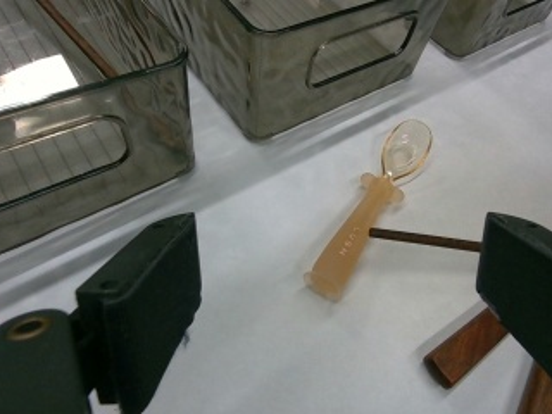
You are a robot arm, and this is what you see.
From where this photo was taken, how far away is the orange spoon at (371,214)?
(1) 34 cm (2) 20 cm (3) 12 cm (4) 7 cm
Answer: (2) 20 cm
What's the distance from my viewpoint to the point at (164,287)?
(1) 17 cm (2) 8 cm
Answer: (2) 8 cm
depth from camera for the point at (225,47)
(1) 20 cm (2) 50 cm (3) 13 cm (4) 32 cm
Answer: (1) 20 cm
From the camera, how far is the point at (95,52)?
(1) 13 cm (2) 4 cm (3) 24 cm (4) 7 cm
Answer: (3) 24 cm
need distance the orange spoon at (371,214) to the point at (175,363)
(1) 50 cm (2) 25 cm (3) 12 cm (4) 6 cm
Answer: (3) 12 cm
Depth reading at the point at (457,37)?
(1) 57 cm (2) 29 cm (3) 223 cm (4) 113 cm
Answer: (2) 29 cm
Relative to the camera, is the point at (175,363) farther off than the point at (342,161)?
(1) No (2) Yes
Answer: (1) No
